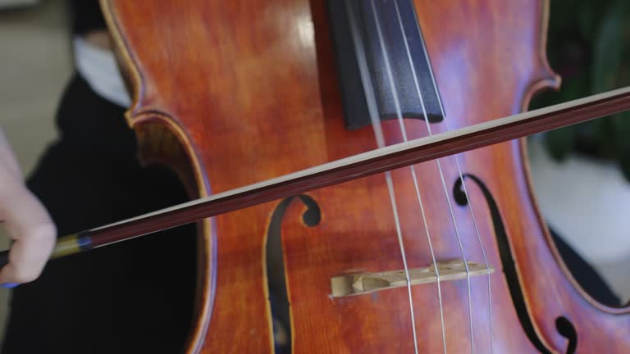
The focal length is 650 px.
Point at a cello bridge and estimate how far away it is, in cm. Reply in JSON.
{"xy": [401, 278], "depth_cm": 34.3}
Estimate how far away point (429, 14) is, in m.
0.423
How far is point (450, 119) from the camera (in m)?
0.406
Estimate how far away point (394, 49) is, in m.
0.387
